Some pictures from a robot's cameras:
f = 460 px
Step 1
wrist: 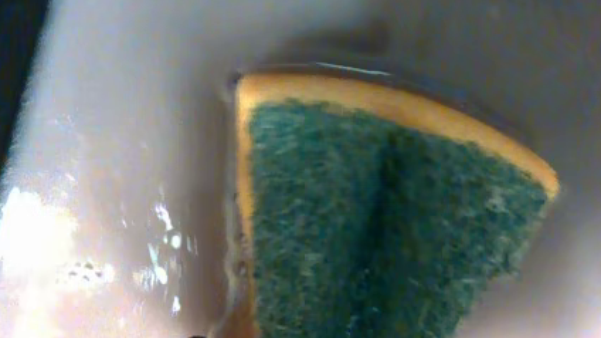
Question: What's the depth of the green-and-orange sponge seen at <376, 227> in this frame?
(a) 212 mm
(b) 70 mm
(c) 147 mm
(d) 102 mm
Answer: (b) 70 mm

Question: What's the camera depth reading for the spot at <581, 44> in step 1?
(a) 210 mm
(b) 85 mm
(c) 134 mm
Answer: (b) 85 mm

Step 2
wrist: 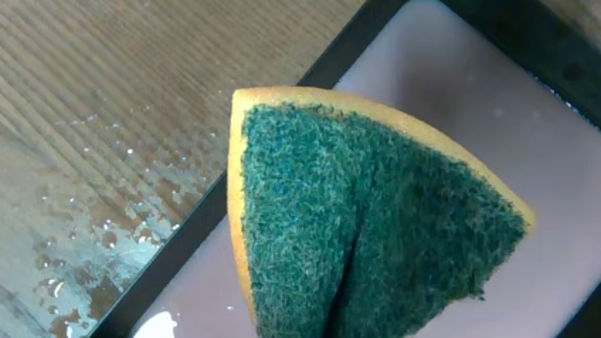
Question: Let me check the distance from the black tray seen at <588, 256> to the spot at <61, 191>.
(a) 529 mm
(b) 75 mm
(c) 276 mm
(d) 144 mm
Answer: (c) 276 mm

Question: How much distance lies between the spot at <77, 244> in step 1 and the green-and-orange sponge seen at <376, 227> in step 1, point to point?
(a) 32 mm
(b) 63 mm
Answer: (b) 63 mm

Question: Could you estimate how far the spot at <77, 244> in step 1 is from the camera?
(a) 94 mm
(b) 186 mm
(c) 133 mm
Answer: (a) 94 mm

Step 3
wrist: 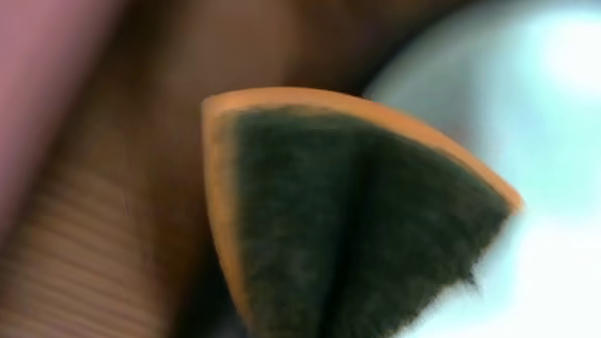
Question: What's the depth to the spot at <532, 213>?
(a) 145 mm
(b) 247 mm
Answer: (a) 145 mm

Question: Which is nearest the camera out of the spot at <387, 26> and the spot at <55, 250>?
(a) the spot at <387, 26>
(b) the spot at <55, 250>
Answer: (b) the spot at <55, 250>

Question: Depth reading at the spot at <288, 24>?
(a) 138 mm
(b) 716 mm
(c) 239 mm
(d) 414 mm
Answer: (a) 138 mm

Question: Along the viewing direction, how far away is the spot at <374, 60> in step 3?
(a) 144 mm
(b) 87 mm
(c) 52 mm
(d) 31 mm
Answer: (a) 144 mm

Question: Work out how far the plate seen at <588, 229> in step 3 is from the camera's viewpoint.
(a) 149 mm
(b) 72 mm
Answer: (a) 149 mm

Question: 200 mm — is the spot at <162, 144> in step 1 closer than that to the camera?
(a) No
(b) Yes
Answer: (b) Yes

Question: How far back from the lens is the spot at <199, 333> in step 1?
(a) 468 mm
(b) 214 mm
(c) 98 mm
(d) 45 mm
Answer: (c) 98 mm

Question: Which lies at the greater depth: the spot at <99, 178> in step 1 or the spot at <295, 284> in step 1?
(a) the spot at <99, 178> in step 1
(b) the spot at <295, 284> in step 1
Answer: (a) the spot at <99, 178> in step 1

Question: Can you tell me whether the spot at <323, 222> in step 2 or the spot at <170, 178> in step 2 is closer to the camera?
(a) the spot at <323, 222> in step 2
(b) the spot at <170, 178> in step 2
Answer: (a) the spot at <323, 222> in step 2

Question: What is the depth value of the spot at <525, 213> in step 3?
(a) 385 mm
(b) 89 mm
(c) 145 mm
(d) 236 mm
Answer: (c) 145 mm

